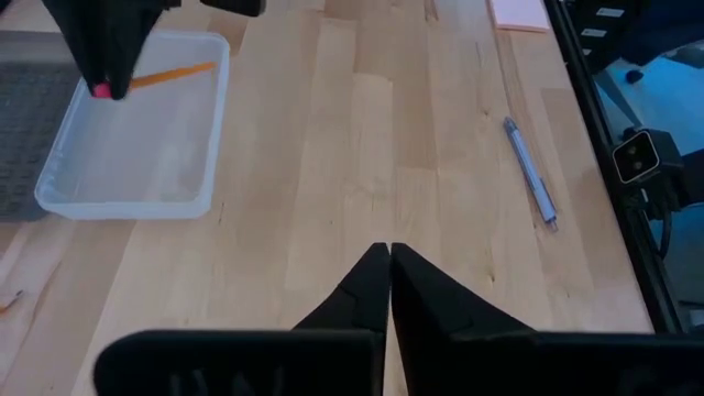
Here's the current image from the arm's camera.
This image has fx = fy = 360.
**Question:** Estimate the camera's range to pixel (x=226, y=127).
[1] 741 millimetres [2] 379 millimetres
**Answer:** 2

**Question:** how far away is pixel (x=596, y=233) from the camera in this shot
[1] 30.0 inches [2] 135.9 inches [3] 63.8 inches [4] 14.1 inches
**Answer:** 4

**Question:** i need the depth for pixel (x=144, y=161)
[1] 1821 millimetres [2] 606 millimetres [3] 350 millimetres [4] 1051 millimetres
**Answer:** 3

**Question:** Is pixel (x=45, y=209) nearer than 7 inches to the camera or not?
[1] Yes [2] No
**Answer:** 2

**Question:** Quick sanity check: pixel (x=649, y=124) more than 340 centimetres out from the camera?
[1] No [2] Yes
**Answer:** 1

